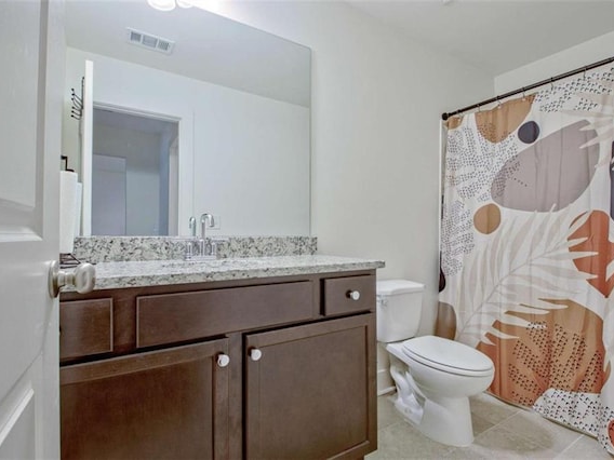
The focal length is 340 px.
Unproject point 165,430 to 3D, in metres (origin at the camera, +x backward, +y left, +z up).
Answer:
(-1.00, 0.41, -0.58)

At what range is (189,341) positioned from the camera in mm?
1035

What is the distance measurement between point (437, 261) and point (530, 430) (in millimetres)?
1089

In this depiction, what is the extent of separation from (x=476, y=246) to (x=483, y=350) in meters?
0.66

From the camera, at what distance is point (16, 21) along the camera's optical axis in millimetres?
382

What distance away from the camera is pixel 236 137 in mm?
1732

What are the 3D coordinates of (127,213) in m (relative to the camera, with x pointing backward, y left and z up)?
(-1.45, 0.75, 0.07)

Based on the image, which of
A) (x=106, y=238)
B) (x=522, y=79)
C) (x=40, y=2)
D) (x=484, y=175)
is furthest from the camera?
(x=522, y=79)

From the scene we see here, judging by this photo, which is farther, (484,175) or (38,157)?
(484,175)

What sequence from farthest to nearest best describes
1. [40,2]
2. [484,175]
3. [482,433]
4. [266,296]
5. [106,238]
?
[484,175], [482,433], [106,238], [266,296], [40,2]

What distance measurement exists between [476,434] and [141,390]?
63.4 inches

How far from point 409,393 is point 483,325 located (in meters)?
0.66

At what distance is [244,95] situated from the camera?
1.77 metres

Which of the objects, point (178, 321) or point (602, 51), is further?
point (602, 51)

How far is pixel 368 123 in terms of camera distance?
6.88 feet

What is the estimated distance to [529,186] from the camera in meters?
1.96

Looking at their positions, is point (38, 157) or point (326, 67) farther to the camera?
point (326, 67)

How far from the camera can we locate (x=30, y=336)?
17.3 inches

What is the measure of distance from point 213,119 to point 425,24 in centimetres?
151

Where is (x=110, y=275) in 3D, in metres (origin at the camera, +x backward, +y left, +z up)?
(-0.95, 0.54, -0.13)

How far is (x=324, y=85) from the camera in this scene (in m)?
1.95

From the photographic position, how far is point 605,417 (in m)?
1.57

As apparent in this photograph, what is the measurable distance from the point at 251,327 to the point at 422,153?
5.84ft
